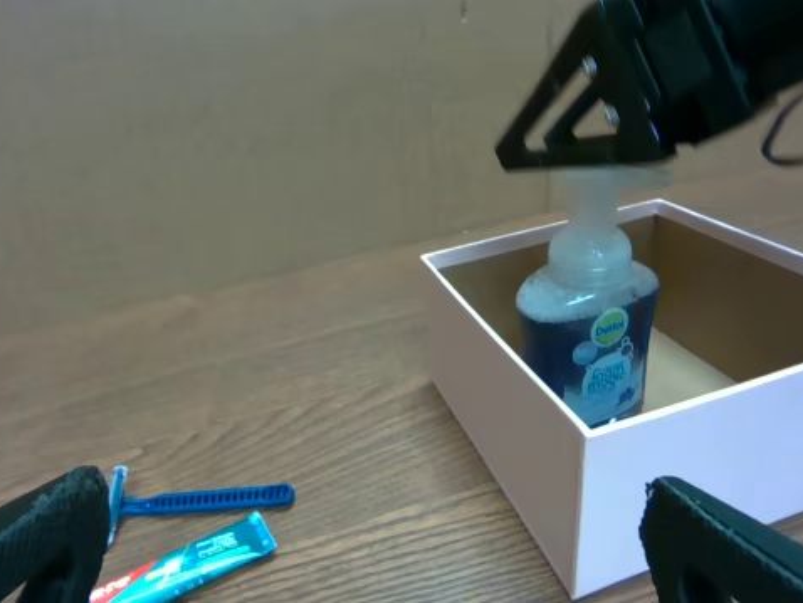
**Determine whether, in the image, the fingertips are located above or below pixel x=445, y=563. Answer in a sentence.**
In the image, the fingertips are above pixel x=445, y=563.

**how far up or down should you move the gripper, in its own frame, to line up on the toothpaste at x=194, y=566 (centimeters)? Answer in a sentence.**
The up/down offset of the toothpaste at x=194, y=566 from the tool axis, in gripper coordinates, is 17cm down.

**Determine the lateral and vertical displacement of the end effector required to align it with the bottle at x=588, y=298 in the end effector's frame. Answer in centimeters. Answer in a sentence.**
To line the gripper up with the bottle at x=588, y=298 in its own frame, it should move 11cm right and 5cm down.

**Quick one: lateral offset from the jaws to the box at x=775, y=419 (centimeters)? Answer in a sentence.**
Lining my fingers up with the box at x=775, y=419 takes a sideways move of 16cm right.

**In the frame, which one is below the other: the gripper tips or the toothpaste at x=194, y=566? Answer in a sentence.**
The toothpaste at x=194, y=566 appears below the gripper tips in the frame.

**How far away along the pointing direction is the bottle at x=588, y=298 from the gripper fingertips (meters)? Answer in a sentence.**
In the gripper's forward direction, the gap from the tips to the bottle at x=588, y=298 measures 0.18m.

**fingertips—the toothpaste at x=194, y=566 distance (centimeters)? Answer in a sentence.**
The straight-line distance between the gripper tips and the toothpaste at x=194, y=566 is 23cm.

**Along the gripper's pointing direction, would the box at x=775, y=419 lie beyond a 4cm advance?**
Yes

